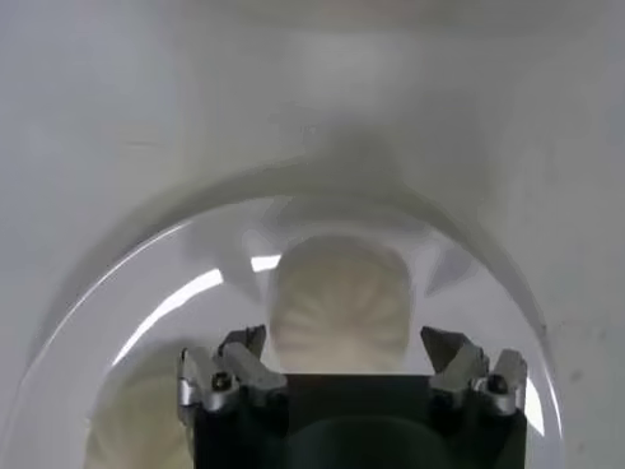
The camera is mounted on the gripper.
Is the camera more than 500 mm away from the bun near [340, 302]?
no

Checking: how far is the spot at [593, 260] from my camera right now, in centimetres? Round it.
approximately 28 cm

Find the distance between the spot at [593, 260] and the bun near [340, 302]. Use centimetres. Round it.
approximately 18 cm

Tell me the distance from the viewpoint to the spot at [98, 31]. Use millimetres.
approximately 249 mm

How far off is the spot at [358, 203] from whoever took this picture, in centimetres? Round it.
approximately 25 cm

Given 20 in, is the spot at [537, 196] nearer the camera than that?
yes

